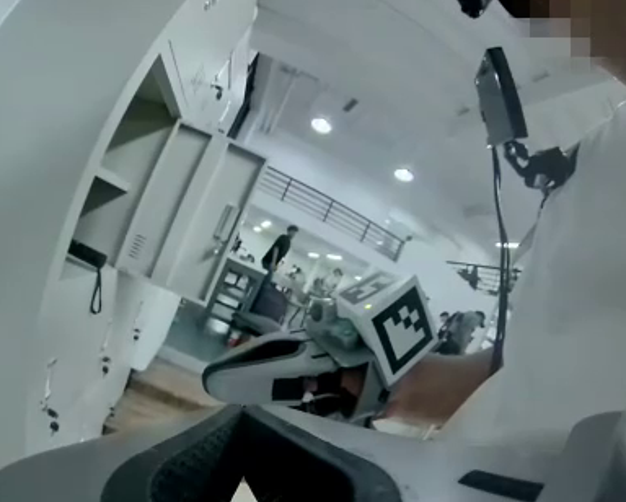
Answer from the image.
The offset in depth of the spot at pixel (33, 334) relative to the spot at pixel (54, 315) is -4.8 cm.
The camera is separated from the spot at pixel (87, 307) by 36.7 cm.
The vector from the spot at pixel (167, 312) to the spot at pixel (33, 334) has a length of 119.3 cm.
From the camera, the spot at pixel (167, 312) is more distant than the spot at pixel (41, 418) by 105.6 cm.
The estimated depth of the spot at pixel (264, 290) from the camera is 229.8 cm.
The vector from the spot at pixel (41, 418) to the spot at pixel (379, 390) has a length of 62.6 cm.
